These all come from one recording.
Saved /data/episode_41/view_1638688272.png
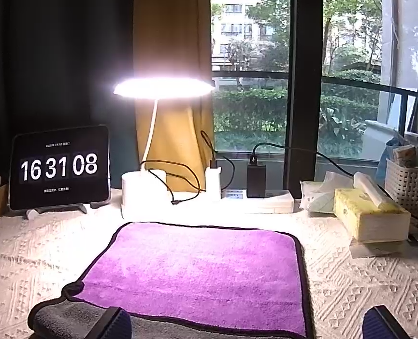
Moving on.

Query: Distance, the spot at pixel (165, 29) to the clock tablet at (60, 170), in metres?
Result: 0.373 meters.
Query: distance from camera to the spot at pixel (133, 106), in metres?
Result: 0.647 meters.
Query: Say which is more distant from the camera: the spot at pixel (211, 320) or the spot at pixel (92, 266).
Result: The spot at pixel (92, 266).
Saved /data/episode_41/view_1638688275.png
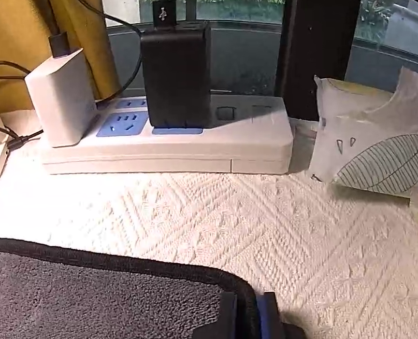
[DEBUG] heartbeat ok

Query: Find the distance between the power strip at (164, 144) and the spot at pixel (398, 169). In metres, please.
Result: 0.150 meters.
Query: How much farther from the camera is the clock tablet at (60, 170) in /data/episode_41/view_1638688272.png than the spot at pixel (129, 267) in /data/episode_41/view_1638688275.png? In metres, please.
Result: 0.478 meters.
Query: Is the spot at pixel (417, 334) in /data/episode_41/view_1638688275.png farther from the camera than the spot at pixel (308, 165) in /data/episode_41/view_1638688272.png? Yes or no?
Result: No.
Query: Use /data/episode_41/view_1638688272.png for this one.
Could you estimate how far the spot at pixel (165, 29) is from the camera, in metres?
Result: 0.556 meters.
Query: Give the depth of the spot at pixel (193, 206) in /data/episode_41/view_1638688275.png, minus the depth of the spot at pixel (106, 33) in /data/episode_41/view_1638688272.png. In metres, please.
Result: -0.405 meters.
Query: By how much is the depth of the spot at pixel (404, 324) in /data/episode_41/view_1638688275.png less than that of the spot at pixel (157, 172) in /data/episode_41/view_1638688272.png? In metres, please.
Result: 0.512 meters.
